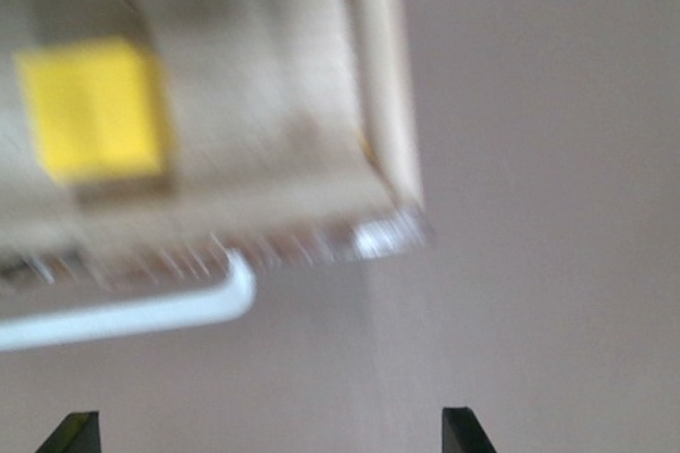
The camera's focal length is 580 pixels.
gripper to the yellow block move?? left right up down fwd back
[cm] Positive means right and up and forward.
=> (-7.7, 9.5, 8.6)
